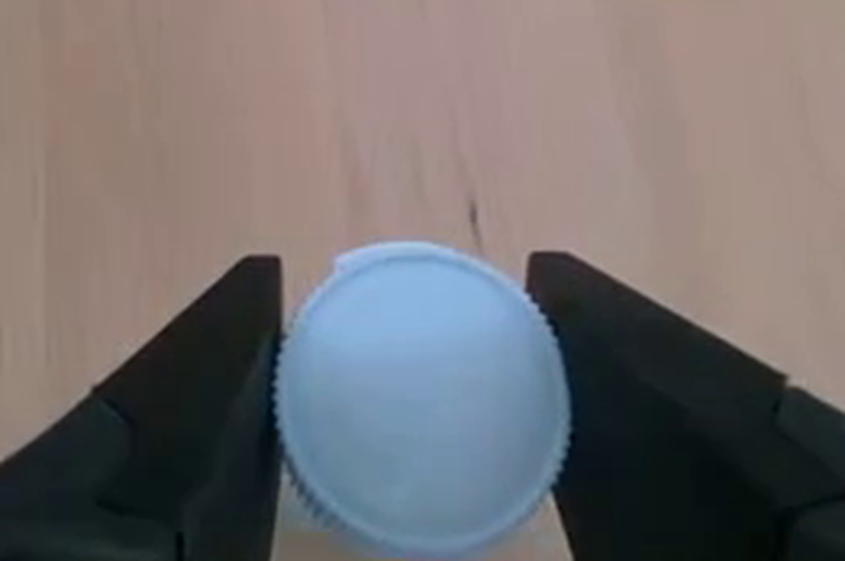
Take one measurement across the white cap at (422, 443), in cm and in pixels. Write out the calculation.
Physical size ≈ 2.6 cm
Endpoints: (422, 243), (422, 556)
Size in the image = 556 − 243 = 313 px
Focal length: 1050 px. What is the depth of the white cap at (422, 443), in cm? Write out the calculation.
Distance = focal length × physical size ÷ size in the image = 1050 × 2.6 ÷ 313 = 8.7 cm
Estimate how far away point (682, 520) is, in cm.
7.7
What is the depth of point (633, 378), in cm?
8.3
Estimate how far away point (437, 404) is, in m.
0.088
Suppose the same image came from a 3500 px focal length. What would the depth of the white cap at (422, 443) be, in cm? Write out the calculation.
Distance = focal length × physical size ÷ size in the image = 3500 × 2.6 ÷ 313 = 29.1 cm
